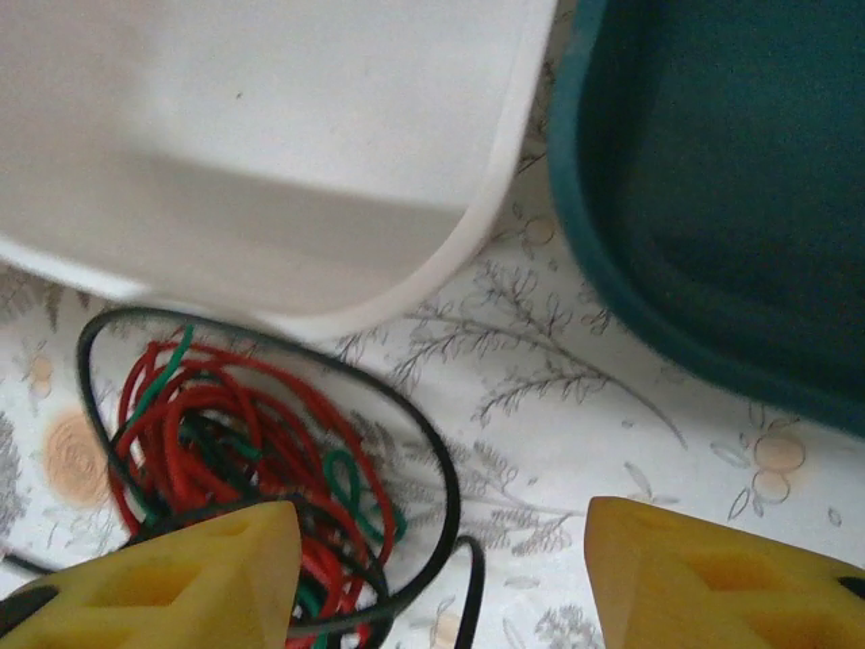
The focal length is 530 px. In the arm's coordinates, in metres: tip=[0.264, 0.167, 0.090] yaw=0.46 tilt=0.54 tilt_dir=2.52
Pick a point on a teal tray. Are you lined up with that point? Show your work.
Teal tray: at (707, 121)
Going straight down, the gripper lands at: (506, 443)
Gap right in the image: about 0.060 m
Gap up in the image: about 0.095 m
Image right, in the arm's axes = (cos(yaw), sin(yaw)) = (cos(0.46), sin(0.46)) = (0.896, 0.444)
Image up, in the arm's axes = (-sin(yaw), cos(yaw)) = (-0.444, 0.896)
Move = gap right * image right + gap up * image up = 0.060 * (0.896, 0.444) + 0.095 * (-0.444, 0.896) = (0.012, 0.112) m
Target = tip + move = (0.264, 0.167) + (0.012, 0.112) = (0.276, 0.279) m
Length of the move = sqrt(0.012^2 + 0.112^2) = 0.113 m
Lined up (within 0.02 m)? 0.113 >= 0.02, so no
